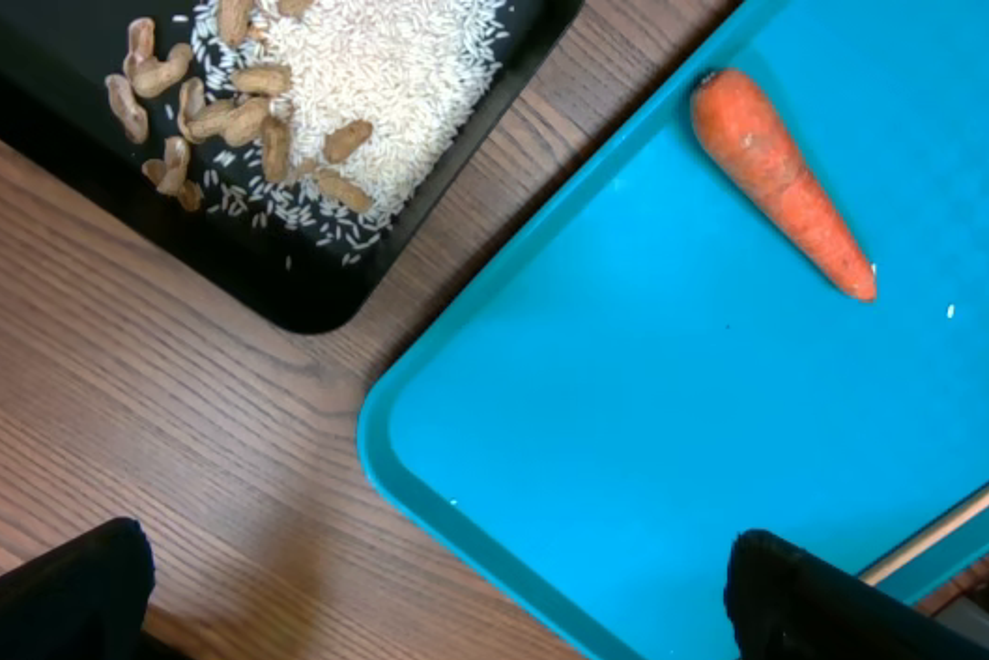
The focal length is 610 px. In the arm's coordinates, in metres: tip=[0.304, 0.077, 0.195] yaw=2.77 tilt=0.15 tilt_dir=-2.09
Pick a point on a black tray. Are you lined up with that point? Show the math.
Black tray: at (21, 83)
Spot straight below the gripper: (430, 281)
Error right in the picture ≈ -0.174 m
Error up in the picture ≈ 0.086 m
Picture right, in the arm's axes = (cos(yaw), sin(yaw)) = (cos(2.77), sin(2.77)) = (-0.932, 0.363)
Picture up, in the arm's axes = (-sin(yaw), cos(yaw)) = (-0.363, -0.932)
Move = error right × picture right + error up × picture up = -0.174 × (-0.932, 0.363) + 0.086 × (-0.363, -0.932) = (0.131, -0.143) m
Target = tip + move = (0.304, 0.077) + (0.131, -0.143) = (0.435, -0.066) m
Length of the move = √(0.131² + (-0.143)²) = 0.194 m
Lined up (within 0.02 m)? 0.194 ≥ 0.02, so no
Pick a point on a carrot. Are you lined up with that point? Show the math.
Carrot: at (741, 129)
Spot straight below the gripper: (430, 281)
Error right in the picture ≈ 0.122 m
Error up in the picture ≈ 0.068 m
Picture right, in the arm's axes = (cos(yaw), sin(yaw)) = (cos(2.77), sin(2.77)) = (-0.932, 0.363)
Picture up, in the arm's axes = (-sin(yaw), cos(yaw)) = (-0.363, -0.932)
Move = error right × picture right + error up × picture up = 0.122 × (-0.932, 0.363) + 0.068 × (-0.363, -0.932) = (-0.138, -0.019) m
Target = tip + move = (0.304, 0.077) + (-0.138, -0.019) = (0.166, 0.058) m
Length of the move = √((-0.138)² + (-0.019)²) = 0.139 m
Lined up (within 0.02 m)? 0.139 ≥ 0.02, so no
